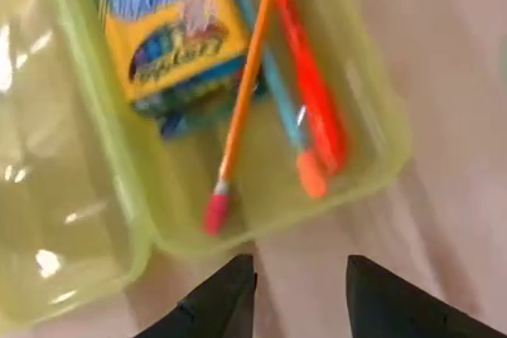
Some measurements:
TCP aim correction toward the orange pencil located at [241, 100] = Left: 2.6 cm / up: 3.3 cm.
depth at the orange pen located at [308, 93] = 22.1 cm.
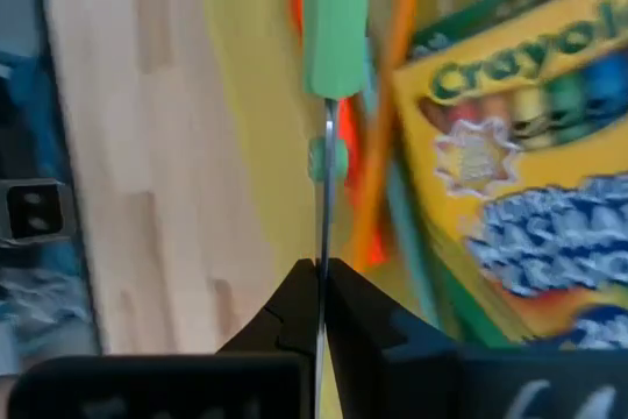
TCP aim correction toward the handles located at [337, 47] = Right: 0.1 cm / up: 6.0 cm.
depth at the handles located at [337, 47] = 8.3 cm.
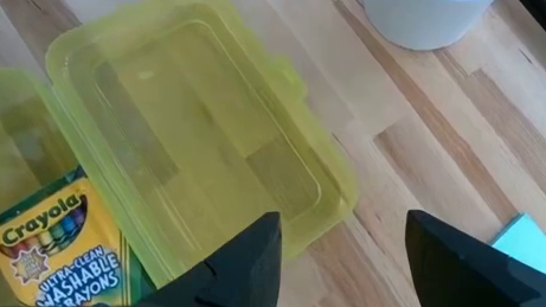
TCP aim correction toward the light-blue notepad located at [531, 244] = Right: 15.8 cm / down: 10.8 cm.
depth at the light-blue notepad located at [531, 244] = 29.4 cm.
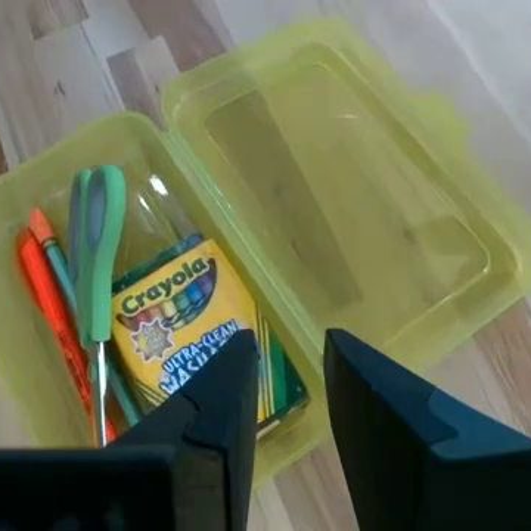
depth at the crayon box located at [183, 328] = 25.0 cm.
